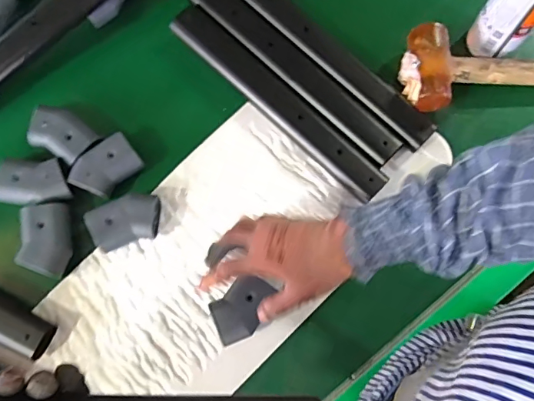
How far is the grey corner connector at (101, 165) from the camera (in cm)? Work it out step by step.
Opposite edges: (68, 182), (124, 135)
Real size ≈ 8.7 cm
Size in the image = √((124 - 68)² + (182 - 135)²) = 73 px
Focal length ≈ 460 px
Distance = focal length · real size / size in the image = 460 · 8.7 / 73 = 54.8 cm
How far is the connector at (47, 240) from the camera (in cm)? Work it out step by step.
Opposite edges: (50, 202), (50, 278)
Real size ≈ 8.7 cm
Size in the image = 278 - 202 = 76 px
Distance = focal length · real size / size in the image = 460 · 8.7 / 76 = 52.7 cm
